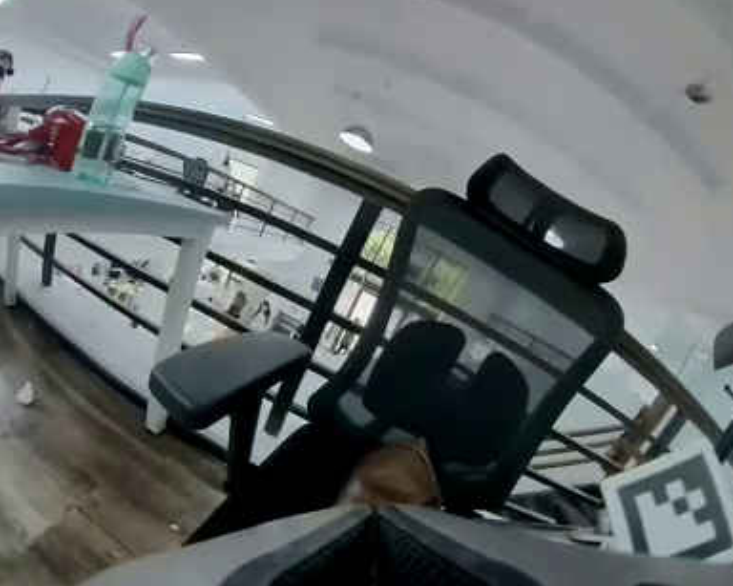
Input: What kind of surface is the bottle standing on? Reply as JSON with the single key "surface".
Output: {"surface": "table"}
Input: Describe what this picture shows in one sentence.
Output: A tilted indoor view shows a black mesh office chair by a railing, with a white table holding a green bottle and a red object to the left, and a lower floor visible beyond.
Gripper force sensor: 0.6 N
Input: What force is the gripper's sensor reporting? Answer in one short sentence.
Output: The gripper force sensor reads 0.6 N.
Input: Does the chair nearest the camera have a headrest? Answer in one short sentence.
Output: Yes, it has a headrest.
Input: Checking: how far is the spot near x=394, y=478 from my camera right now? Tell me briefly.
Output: About 0.381 m.
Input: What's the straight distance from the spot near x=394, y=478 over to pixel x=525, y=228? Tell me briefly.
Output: Close to 0.543 m.
